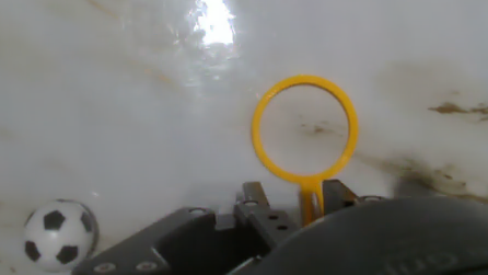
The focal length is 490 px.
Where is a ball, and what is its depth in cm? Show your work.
Location: (61, 230)
Endpoints: (24, 235), (97, 235)
Size in the image = 97 - 24 = 73 px
True size ≈ 3.6 cm
Depth = focal length × true size / size in the image = 490 × 3.6 / 73 = 24.2 cm
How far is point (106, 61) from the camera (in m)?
0.280
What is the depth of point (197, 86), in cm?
28.1
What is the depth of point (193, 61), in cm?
28.1
